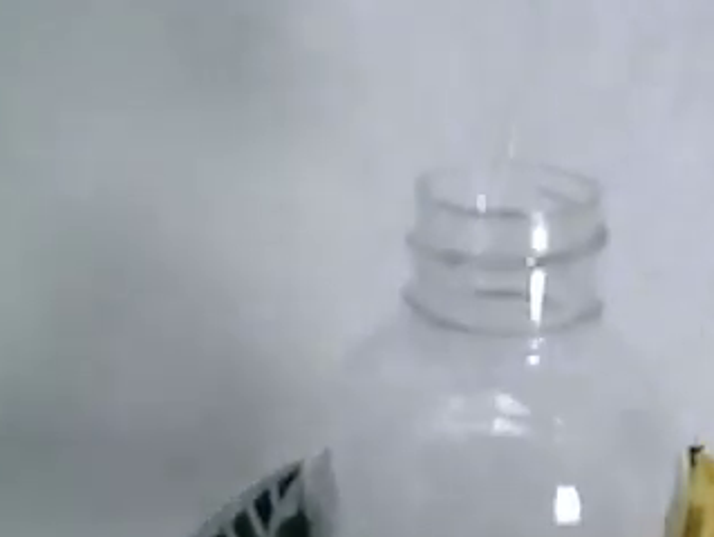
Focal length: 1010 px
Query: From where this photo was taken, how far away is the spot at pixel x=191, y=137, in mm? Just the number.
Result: 178
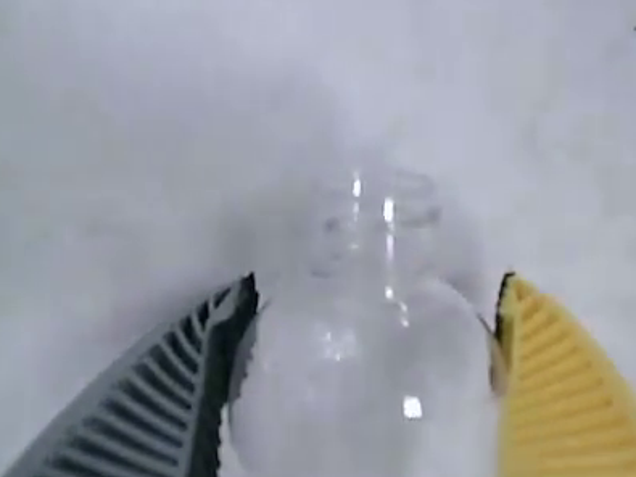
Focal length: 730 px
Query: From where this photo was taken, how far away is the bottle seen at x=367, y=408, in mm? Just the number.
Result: 106
